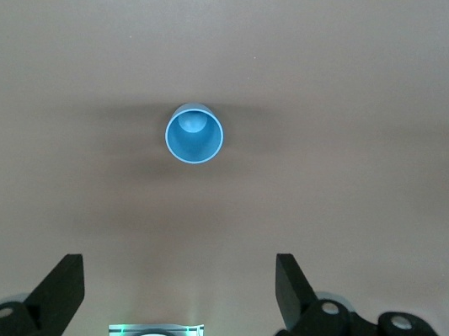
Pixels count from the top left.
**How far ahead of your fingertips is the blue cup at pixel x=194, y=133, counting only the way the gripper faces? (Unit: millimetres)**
Something like 389 mm.

